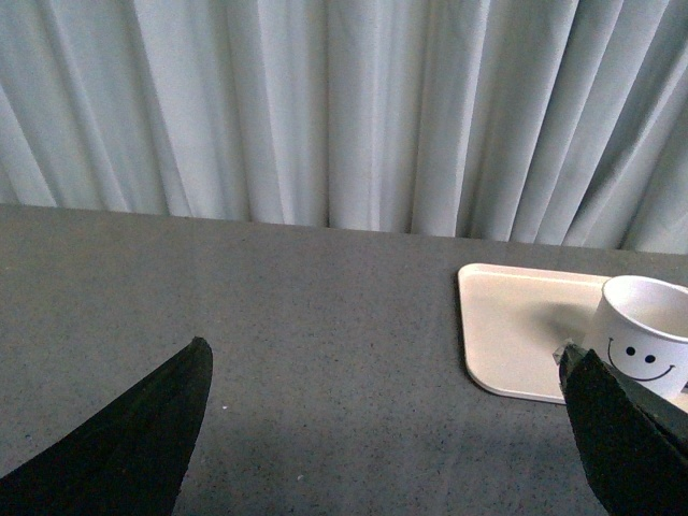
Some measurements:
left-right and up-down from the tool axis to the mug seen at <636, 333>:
229 millimeters to the right; 152 millimeters down.
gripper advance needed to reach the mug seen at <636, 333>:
192 millimeters.
